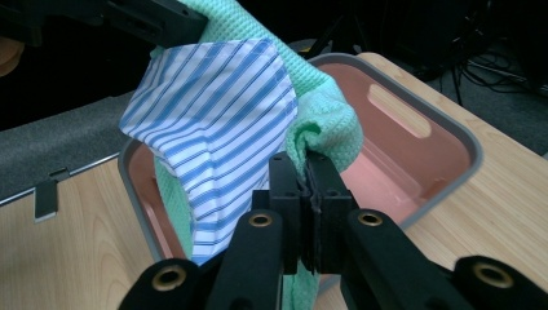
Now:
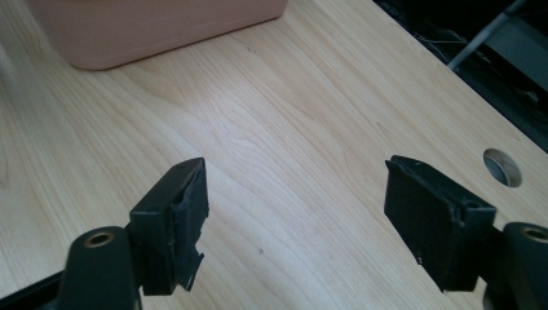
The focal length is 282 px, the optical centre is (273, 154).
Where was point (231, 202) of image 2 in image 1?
out of view
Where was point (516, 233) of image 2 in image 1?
on the gripper
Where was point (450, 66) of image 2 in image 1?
out of view
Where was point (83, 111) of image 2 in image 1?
out of view
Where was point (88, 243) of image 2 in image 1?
on the gripper
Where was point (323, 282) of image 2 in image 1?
out of view
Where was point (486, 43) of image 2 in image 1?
out of view
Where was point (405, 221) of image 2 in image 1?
on the gripper
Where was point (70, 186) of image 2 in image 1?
out of view
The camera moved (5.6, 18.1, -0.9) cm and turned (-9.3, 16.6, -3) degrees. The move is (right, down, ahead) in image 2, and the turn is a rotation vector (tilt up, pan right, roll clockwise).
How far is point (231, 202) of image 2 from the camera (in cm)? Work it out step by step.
In image 1: out of view, so can't triangulate
Depth by eye ≈ 21.4 cm
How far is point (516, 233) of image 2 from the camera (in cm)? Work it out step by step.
In image 1: it moves with the camera, so can't triangulate
Depth by eye ≈ 6.2 cm
